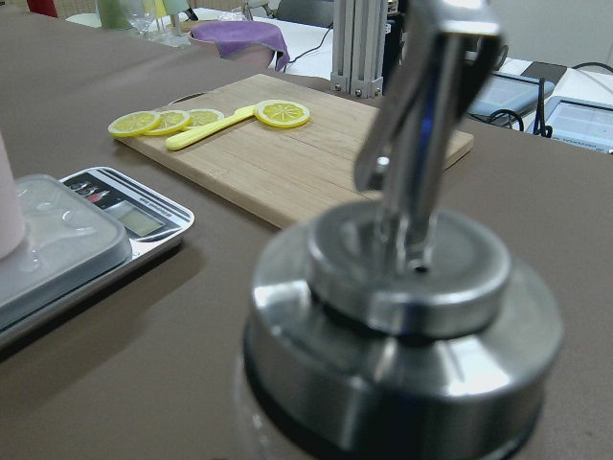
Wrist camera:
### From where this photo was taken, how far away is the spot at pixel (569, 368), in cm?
25

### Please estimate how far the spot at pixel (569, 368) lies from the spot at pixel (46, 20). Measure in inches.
49

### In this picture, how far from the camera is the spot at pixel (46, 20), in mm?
1042

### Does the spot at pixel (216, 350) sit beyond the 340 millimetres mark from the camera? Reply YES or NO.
NO.

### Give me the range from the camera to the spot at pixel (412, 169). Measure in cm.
15

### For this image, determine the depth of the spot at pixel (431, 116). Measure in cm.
14

